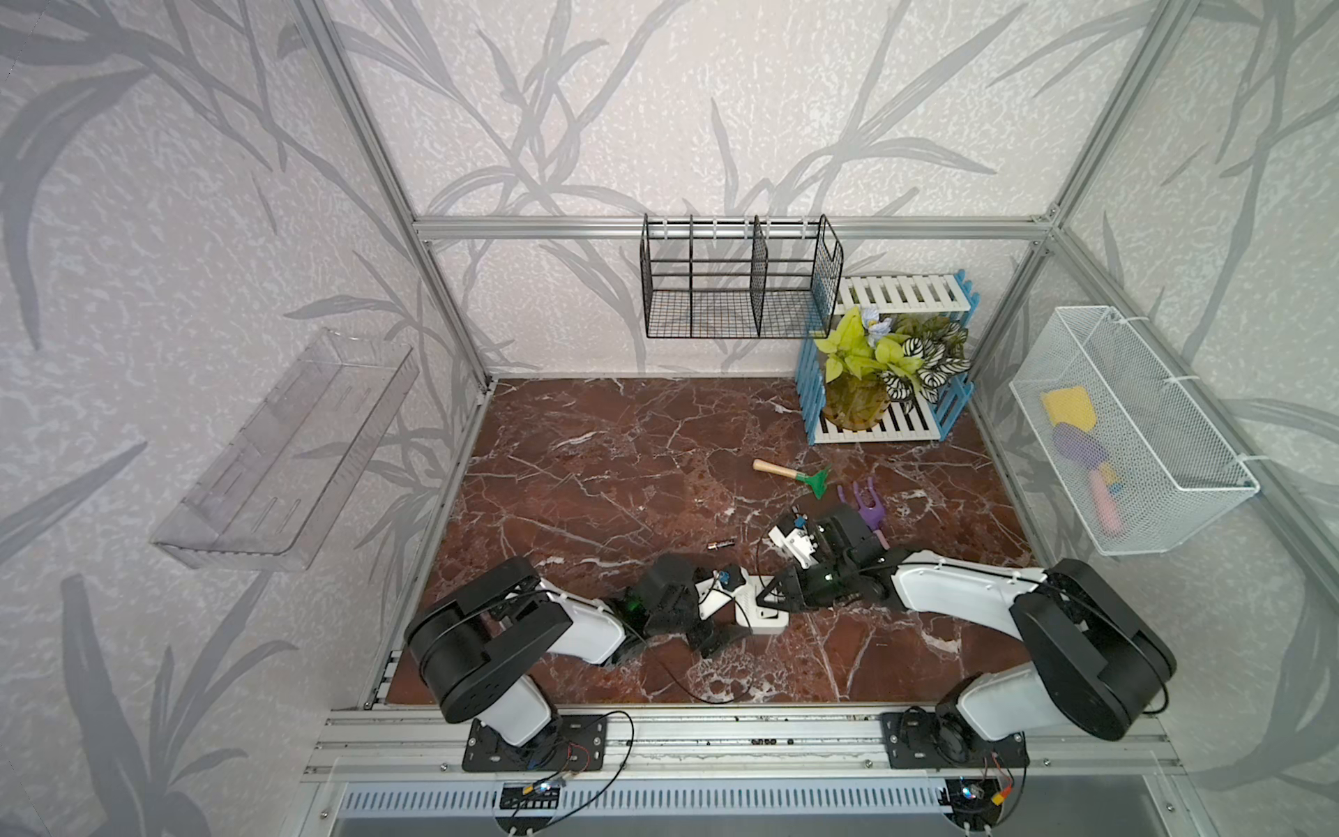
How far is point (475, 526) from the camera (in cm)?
98.3
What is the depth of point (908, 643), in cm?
84.6
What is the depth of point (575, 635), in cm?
56.1
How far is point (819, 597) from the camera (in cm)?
76.8
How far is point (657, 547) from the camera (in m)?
0.956
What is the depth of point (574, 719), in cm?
76.6
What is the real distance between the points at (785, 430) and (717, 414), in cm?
15.5
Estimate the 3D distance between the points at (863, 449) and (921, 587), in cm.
51.0
